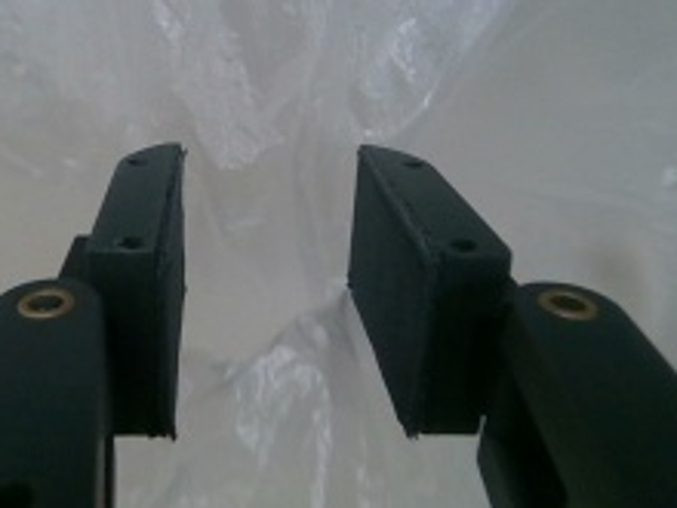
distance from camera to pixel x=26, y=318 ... 72 millimeters
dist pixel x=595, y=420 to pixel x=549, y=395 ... 6 millimeters
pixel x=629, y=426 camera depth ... 67 millimeters
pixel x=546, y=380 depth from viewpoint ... 73 millimeters
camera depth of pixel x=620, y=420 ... 67 millimeters
